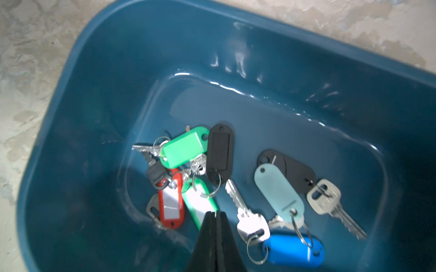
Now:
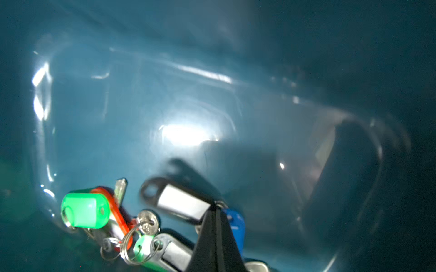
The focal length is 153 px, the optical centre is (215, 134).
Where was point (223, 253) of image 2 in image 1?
on the gripper
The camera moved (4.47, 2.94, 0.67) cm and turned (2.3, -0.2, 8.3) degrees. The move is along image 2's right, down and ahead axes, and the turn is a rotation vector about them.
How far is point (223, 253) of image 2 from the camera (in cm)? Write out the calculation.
In image 1: it moves with the camera, so can't triangulate
Depth ≈ 6.3 cm
